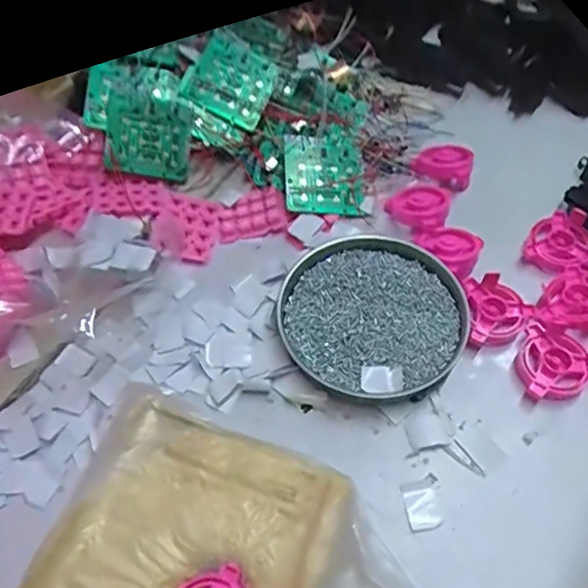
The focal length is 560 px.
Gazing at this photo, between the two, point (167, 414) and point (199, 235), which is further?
point (199, 235)

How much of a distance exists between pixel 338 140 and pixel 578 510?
0.343m

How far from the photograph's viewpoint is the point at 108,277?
0.424 m

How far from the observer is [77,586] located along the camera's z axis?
0.315 meters

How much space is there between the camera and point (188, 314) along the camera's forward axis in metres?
0.438

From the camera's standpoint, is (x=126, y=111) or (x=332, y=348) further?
(x=126, y=111)

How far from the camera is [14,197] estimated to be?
46.8 centimetres

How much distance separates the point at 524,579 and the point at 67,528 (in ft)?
0.888

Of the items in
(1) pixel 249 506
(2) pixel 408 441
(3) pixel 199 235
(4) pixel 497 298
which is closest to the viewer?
(1) pixel 249 506

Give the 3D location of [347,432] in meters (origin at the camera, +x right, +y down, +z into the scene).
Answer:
(0.037, 0.095, 0.382)

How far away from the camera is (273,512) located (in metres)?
0.334

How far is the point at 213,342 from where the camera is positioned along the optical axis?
422 millimetres

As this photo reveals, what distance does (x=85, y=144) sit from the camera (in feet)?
1.598

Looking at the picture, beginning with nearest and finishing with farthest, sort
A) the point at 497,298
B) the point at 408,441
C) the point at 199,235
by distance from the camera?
the point at 408,441 → the point at 497,298 → the point at 199,235

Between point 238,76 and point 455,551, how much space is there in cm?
42.4

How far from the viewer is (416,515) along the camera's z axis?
0.350 meters

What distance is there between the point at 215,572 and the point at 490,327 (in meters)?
0.250

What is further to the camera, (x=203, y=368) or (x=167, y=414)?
(x=203, y=368)

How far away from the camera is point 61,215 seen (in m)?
0.486

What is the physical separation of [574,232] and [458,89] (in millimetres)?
203

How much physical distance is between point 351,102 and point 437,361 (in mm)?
267

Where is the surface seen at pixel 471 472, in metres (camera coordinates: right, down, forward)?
(0.117, 0.117, 0.366)

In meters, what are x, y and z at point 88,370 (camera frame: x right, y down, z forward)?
(-0.154, 0.057, 0.416)
